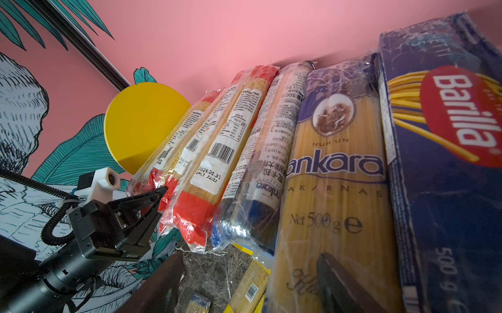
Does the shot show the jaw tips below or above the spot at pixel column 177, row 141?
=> Below
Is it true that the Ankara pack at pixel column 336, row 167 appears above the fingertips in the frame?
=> Yes
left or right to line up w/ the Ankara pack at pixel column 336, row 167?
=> Right
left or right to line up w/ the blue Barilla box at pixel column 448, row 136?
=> Right
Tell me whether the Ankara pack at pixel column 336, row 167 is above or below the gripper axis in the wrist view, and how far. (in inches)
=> 1.0 inches up
